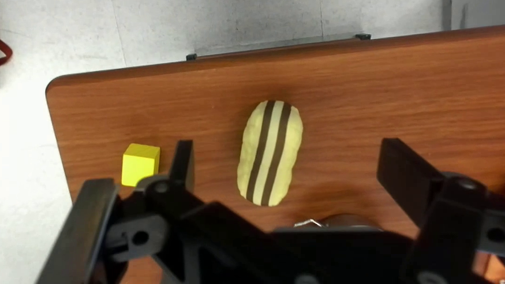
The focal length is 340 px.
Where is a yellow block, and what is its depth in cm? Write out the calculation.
Position in the image: (142, 154)
Endpoints: (122, 163), (158, 167)
Size in the image = sqrt((158 - 122)^2 + (167 - 163)^2) = 36 px
True size ≈ 3.2 cm
Depth = focal length * true size / size in the image = 340 * 3.2 / 36 = 30.2 cm
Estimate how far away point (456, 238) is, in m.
0.084
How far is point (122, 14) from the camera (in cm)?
104.0
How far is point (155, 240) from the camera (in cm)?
11.6
